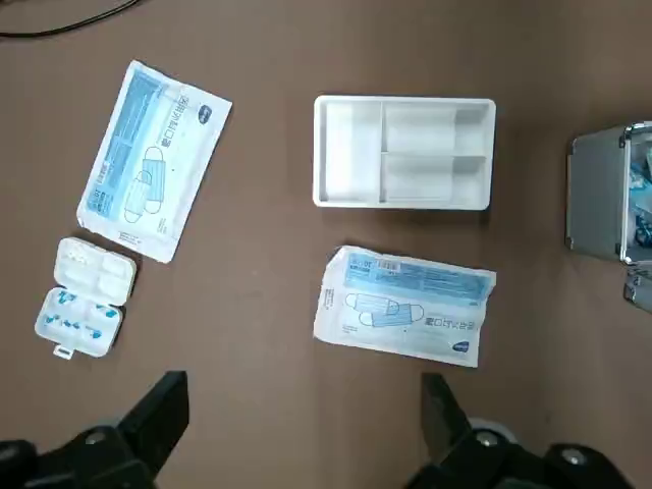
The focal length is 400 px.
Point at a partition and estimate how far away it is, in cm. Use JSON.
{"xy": [404, 153], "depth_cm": 54.6}
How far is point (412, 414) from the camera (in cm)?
59.8
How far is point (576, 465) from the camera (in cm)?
8.5
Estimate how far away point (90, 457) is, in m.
0.09
